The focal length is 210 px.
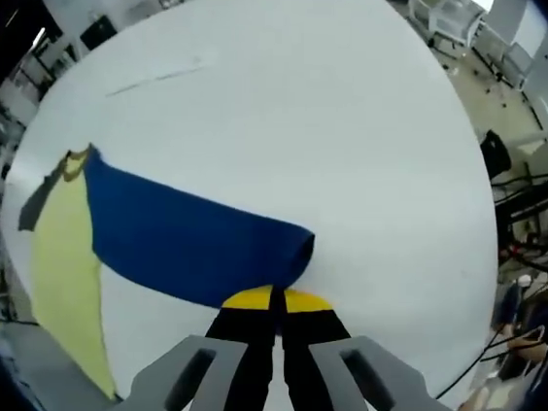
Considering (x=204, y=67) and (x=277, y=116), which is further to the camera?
(x=204, y=67)

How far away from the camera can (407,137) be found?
0.203m

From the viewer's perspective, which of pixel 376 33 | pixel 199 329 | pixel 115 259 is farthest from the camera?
pixel 376 33

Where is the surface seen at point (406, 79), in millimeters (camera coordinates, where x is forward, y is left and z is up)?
(232, -212, 200)

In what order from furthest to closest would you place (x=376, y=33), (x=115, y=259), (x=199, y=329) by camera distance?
(x=376, y=33) > (x=115, y=259) > (x=199, y=329)

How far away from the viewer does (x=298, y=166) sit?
20.7cm

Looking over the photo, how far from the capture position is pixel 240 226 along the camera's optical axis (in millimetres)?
193

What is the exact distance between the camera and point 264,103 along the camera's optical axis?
0.237m

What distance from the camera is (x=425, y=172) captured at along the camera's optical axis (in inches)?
7.45

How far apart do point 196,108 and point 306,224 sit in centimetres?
21.4

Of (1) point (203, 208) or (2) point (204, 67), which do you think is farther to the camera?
(2) point (204, 67)

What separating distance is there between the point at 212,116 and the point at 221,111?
0.013 m

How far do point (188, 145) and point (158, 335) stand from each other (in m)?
0.231

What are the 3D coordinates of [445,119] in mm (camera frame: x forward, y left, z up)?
(205, -253, 124)

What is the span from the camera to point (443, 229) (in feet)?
0.555

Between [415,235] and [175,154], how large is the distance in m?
0.289

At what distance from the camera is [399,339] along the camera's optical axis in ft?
0.476

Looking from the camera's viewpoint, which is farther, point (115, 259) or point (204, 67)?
point (204, 67)

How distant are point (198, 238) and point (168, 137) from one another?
0.148 metres

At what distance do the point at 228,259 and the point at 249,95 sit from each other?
0.205m

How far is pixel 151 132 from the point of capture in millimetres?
249

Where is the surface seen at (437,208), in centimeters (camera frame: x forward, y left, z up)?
(17.7, -18.2, -0.5)

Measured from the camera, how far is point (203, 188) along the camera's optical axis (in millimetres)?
212
